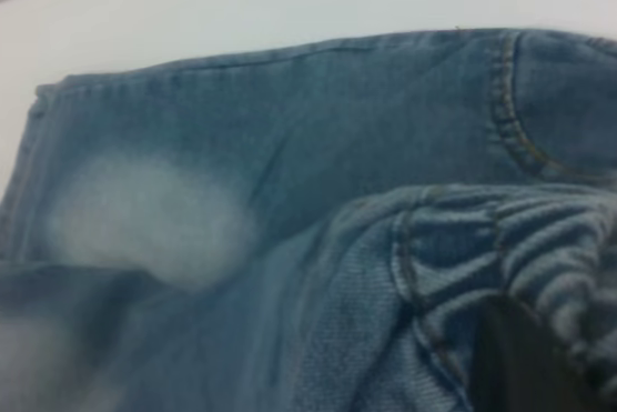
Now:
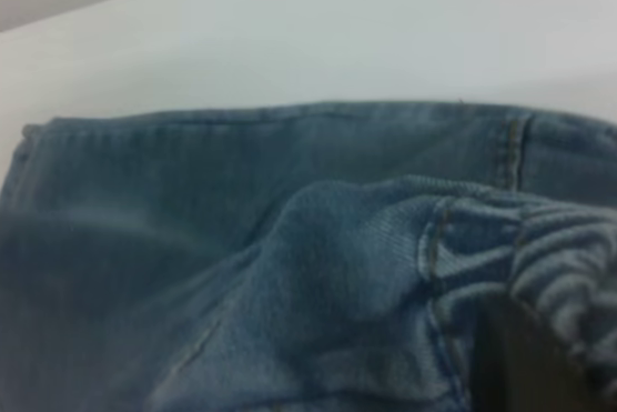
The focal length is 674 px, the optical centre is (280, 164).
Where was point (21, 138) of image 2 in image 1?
[35, 98]
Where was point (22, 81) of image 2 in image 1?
[34, 45]
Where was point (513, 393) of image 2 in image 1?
on the gripper
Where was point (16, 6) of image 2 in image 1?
out of view
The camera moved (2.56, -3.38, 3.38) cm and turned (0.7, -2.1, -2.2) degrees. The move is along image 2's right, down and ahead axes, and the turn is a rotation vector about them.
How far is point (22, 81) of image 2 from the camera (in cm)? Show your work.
In image 1: (34, 45)
Lens distortion: small
Corrected for the turn = (34, 45) rotated by (-0.7, 2.1, 2.2) degrees = (67, 46)
Parallax in x = 67 - 22 = 45 px
Pixels from centre = 67 - 280 = -213 px
Depth = (focal length * move right - pixels from centre * move ahead) / parallax = (674 * 2.56 - (-213) * 3.38) / 45 = (1725.44 - (-719.94)) / 45 = 2445.38 / 45 = 54.3 cm
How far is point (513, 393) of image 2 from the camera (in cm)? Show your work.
In image 1: it moves with the camera, so can't triangulate
Depth by eye ~ 9.4 cm
